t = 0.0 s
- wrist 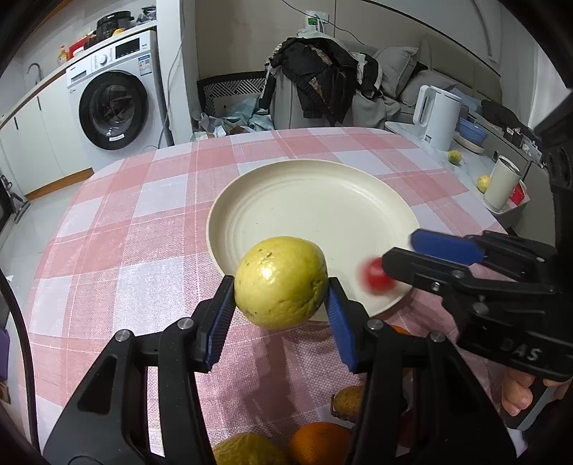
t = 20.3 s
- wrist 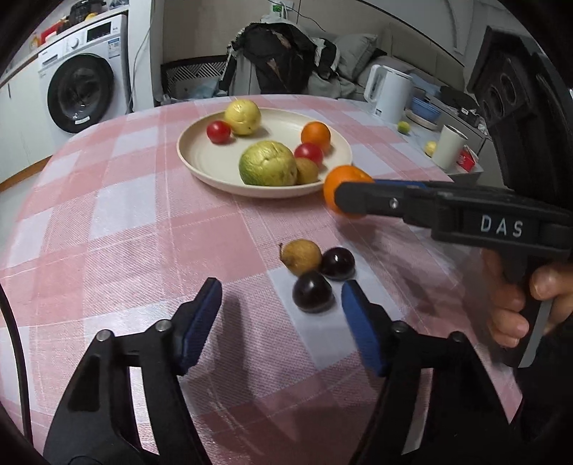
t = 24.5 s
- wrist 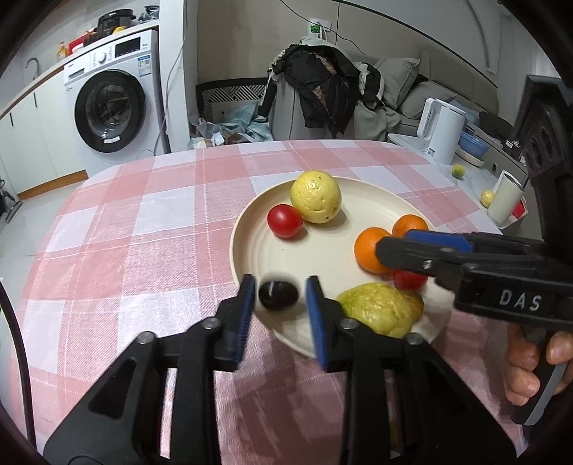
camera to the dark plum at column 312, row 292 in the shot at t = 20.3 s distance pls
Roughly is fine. I'd estimate 12cm.
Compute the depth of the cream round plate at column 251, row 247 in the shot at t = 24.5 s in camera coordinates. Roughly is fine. Approximately 18cm.
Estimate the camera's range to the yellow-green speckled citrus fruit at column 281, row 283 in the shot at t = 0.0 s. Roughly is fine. I'd say 9cm.
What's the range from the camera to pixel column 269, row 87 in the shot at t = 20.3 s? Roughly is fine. That's 89cm.
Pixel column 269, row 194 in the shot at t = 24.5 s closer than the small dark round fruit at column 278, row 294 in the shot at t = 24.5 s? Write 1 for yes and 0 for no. 0
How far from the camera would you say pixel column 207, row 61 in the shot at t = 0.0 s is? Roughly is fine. It's 121cm away.
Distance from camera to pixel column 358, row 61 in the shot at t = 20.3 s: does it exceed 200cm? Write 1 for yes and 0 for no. 0
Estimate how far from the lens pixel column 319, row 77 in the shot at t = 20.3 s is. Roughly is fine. Close to 98cm.
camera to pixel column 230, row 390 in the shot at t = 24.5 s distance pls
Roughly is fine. 11cm, roughly.
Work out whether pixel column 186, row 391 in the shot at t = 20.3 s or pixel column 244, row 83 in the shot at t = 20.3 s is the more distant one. Farther: pixel column 244, row 83 in the shot at t = 20.3 s
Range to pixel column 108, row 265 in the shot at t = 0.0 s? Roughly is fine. I'd estimate 17cm.
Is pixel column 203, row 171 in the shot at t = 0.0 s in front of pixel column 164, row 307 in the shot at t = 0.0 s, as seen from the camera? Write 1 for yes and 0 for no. 0
